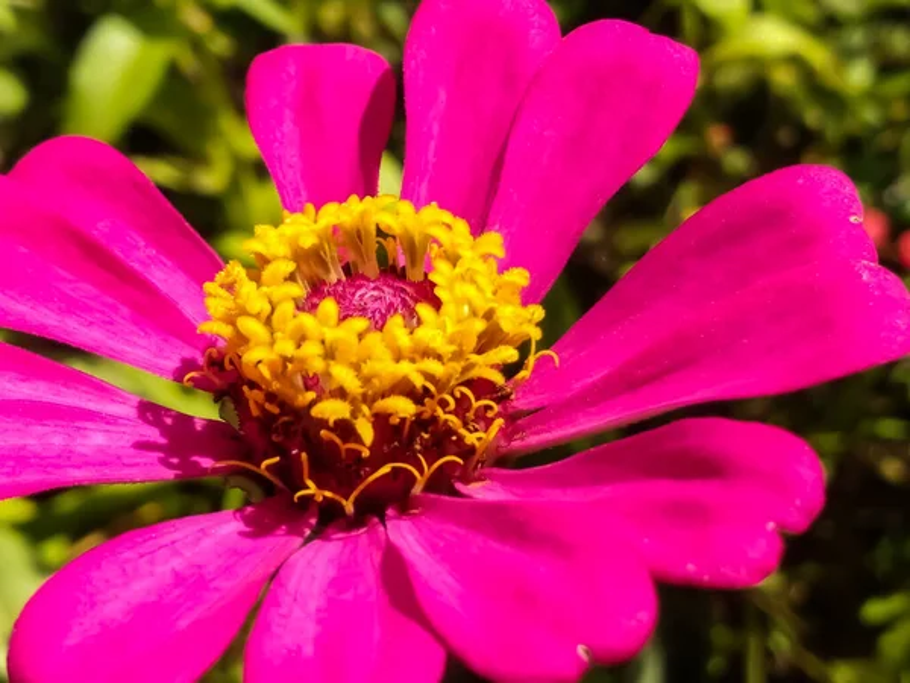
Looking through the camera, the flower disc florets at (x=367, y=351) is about 9.6 cm away.
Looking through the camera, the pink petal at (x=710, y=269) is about 10.0 cm away.
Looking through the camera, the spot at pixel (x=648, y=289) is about 10.2 cm away.
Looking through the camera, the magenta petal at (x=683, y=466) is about 8.9 cm away.
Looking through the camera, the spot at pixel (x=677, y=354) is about 9.7 cm away.
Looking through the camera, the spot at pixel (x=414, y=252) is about 10.6 cm away.
